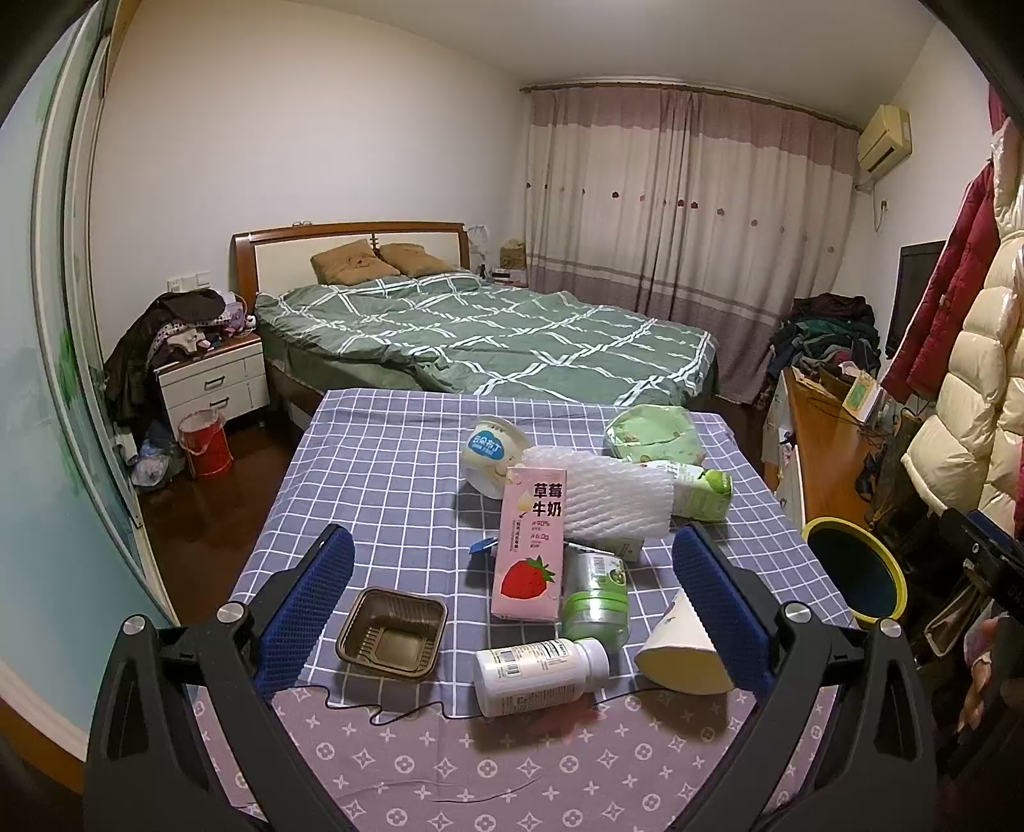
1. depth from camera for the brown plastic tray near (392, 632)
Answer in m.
0.269
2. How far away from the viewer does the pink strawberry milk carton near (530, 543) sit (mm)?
294
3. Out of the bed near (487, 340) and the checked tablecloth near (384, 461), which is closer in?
checked tablecloth
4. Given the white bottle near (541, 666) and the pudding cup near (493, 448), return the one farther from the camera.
pudding cup
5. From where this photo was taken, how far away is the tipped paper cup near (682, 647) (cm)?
21.3
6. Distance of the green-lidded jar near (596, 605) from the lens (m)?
0.258
